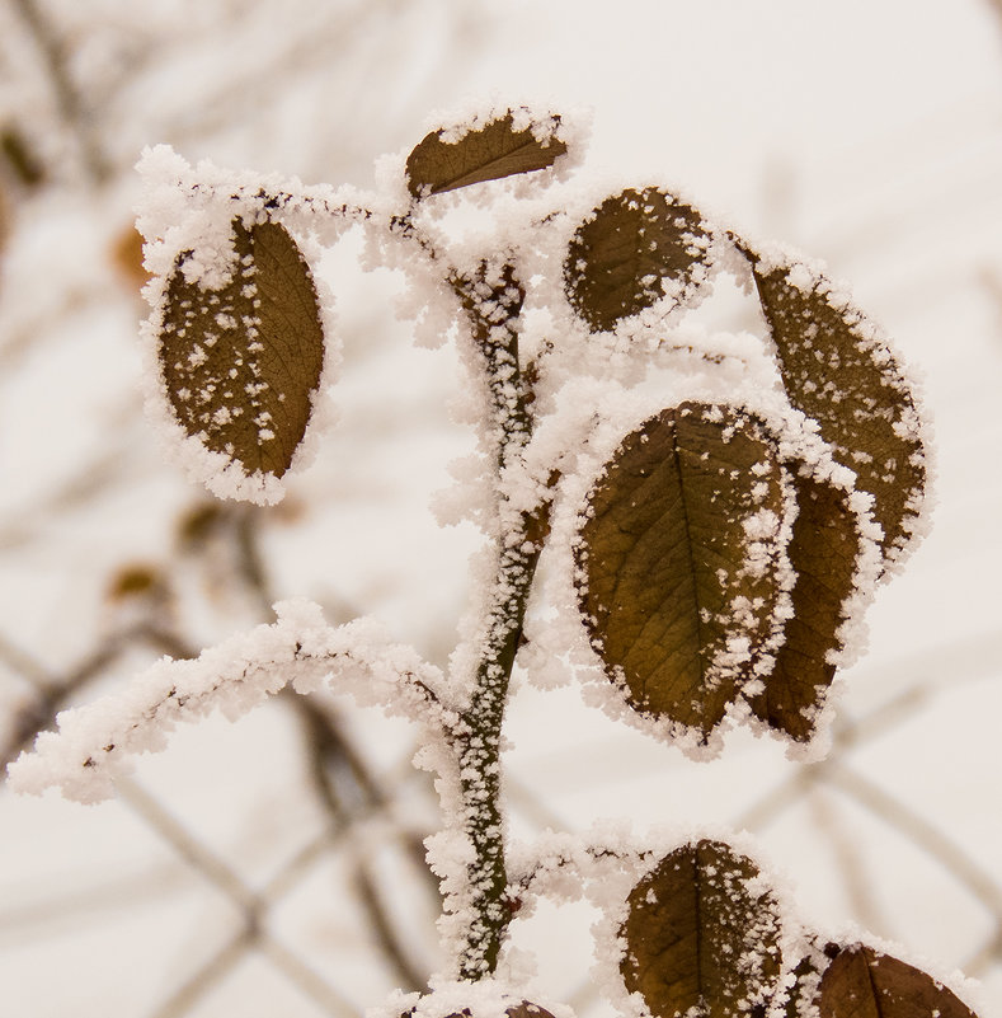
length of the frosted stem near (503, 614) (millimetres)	67
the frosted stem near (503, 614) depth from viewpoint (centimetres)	14.3
